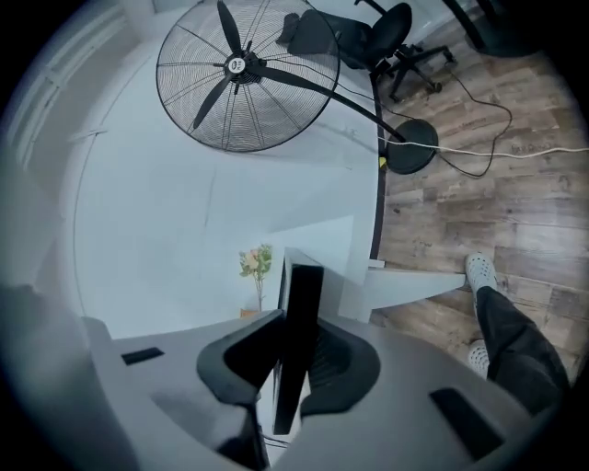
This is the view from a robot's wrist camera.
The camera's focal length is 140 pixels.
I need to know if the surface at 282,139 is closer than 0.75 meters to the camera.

Yes

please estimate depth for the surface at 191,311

0.563 meters

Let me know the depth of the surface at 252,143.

0.564 meters

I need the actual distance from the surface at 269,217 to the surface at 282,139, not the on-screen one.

0.379 meters

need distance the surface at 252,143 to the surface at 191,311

0.886 meters

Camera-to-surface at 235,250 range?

0.617 meters

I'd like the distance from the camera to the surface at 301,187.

0.691 meters

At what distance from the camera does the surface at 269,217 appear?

0.653 meters

